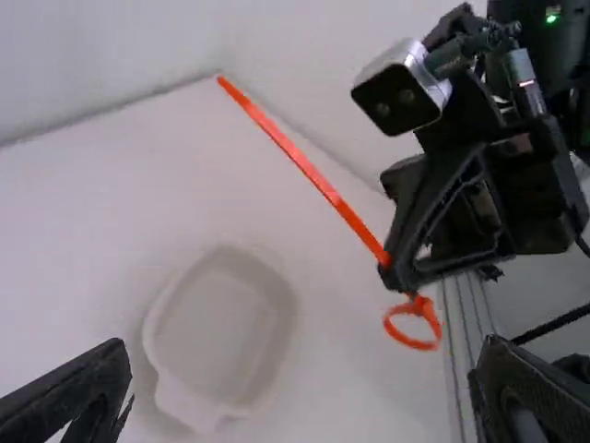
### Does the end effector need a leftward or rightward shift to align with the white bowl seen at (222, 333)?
Should be left.

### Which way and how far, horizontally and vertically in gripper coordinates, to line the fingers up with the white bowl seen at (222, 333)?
It's 8.9 centimetres to the left and 21.0 centimetres down.

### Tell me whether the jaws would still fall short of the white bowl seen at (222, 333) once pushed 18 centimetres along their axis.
Yes.

